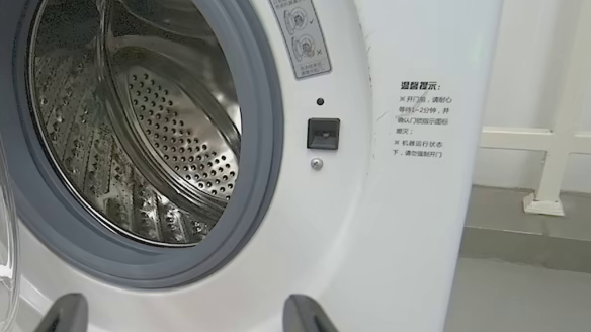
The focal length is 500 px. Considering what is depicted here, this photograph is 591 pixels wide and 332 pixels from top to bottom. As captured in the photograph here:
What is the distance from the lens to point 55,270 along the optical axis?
0.521 m

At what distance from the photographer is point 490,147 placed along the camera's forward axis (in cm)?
130.9

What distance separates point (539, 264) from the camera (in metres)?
1.201

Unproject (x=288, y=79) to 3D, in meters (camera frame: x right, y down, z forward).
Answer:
(-0.007, -0.061, 0.389)

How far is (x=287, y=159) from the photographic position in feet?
1.333

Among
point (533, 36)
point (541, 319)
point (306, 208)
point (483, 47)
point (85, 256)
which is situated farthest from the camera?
point (533, 36)

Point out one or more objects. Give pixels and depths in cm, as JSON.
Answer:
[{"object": "white railing", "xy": [575, 139], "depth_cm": 124.7}]

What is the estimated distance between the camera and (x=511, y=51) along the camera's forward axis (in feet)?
4.308

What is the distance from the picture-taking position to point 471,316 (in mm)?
1017

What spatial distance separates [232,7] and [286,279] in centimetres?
22.1

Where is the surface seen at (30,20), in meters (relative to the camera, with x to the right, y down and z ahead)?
(-0.279, -0.159, 0.514)

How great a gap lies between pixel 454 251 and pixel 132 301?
1.054 ft

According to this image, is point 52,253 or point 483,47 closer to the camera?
point 483,47

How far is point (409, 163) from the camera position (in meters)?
0.362

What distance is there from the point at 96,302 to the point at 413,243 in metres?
0.345

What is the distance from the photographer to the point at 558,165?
1251 millimetres

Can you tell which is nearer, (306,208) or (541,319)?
(306,208)

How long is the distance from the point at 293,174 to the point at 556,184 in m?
1.024
